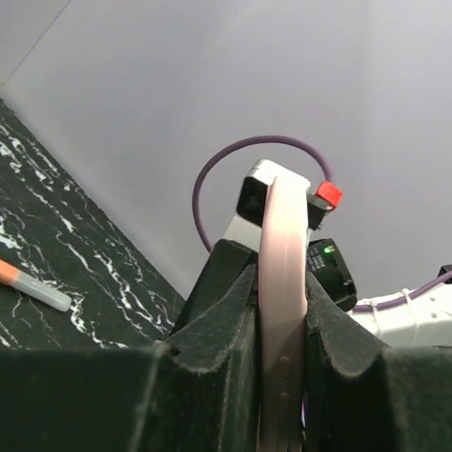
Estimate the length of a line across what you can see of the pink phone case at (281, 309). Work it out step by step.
Actual size ~ 1.2 cm
Opposite edges: (259, 309), (307, 310)
Size in pixels = sqrt((307 - 259)**2 + (310 - 309)**2) = 48 px
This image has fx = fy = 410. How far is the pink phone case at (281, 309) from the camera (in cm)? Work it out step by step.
Distance = focal length * actual size / size in pixels = 410 * 1.2 / 48 = 10.2 cm
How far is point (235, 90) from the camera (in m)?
0.746
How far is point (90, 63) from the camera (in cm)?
76.3
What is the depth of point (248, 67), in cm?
73.5
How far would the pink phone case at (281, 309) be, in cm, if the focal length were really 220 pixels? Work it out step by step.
Distance = focal length * actual size / size in pixels = 220 * 1.2 / 48 = 5.5 cm
